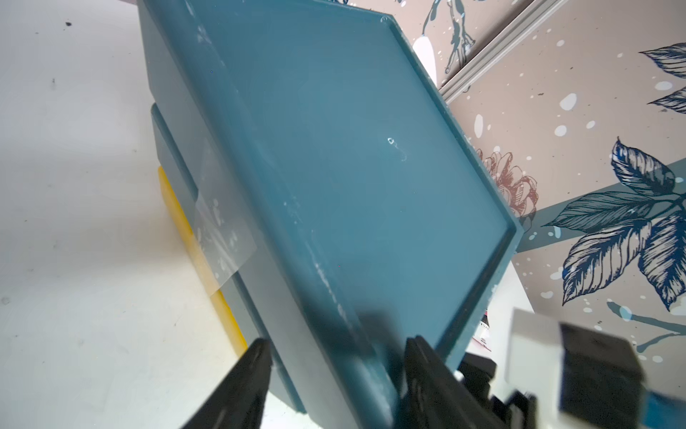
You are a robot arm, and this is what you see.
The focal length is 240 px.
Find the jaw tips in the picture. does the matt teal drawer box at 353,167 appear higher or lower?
Higher
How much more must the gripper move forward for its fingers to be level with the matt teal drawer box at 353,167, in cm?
Approximately 6.2 centimetres
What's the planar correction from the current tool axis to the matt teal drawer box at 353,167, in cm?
Right 0.7 centimetres, then up 4.9 centimetres
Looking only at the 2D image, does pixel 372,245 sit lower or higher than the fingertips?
Higher
